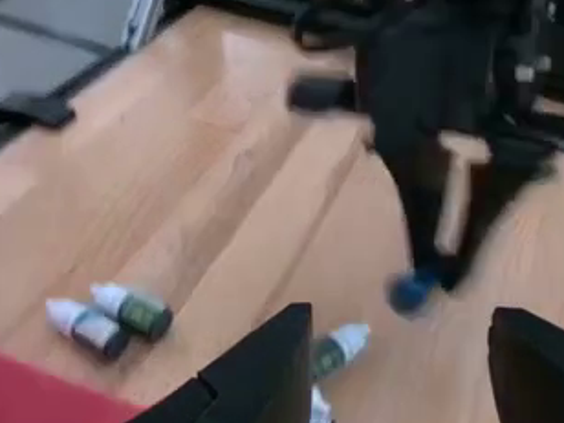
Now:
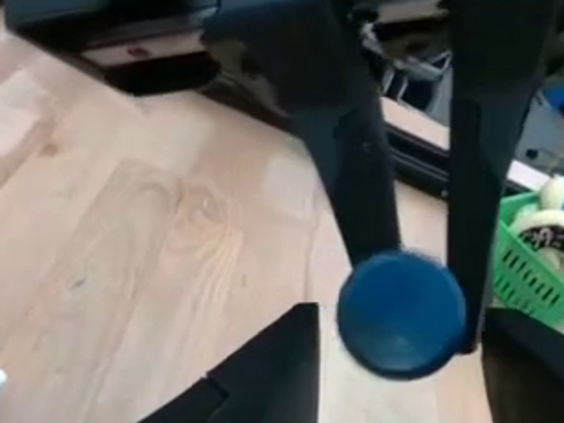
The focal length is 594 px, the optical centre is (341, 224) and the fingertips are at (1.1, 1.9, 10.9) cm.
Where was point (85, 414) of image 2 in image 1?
[427, 362]
